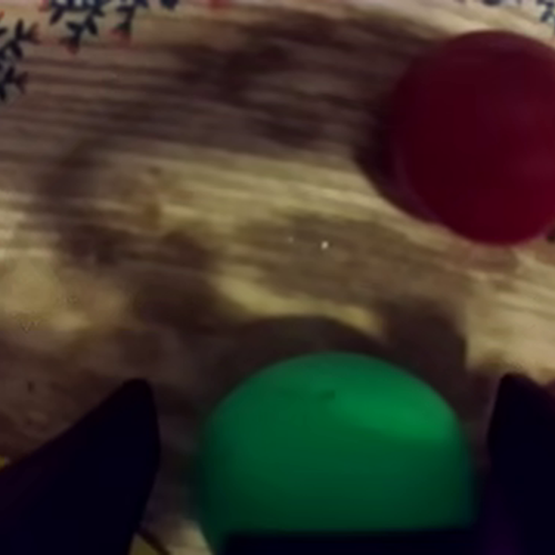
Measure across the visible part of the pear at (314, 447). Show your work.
Actual span ≈ 5.7 cm
Endpoints: (202, 457), (463, 434)
Span in pixels = √((463 − 202)² + (457 − 434)²) = 262 px
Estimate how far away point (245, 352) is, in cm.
15.6
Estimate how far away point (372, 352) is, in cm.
16.0
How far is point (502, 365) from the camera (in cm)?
16.5
